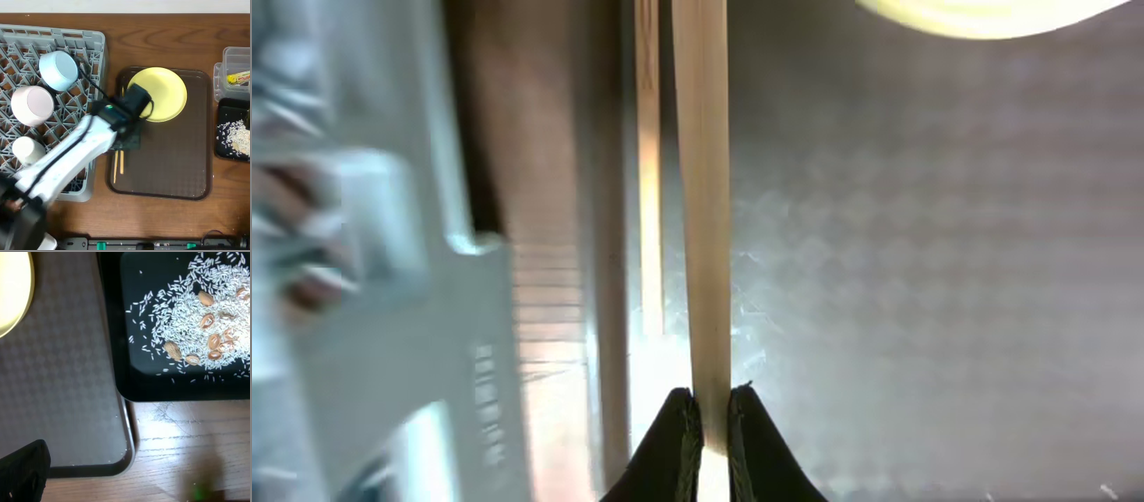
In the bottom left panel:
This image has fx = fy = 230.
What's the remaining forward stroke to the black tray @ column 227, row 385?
around 7.3 in
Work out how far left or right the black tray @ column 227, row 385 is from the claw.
right by 3.6 in
